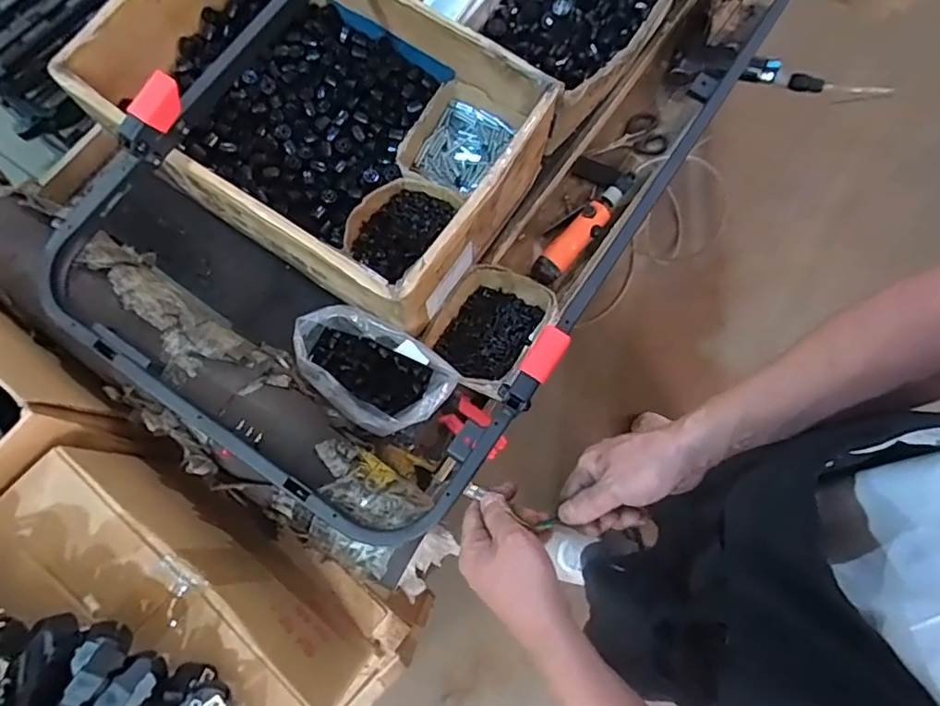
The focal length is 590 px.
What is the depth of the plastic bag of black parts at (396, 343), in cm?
73.9
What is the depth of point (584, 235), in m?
0.854
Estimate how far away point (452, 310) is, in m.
0.752
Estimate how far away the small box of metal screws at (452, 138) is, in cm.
82.7
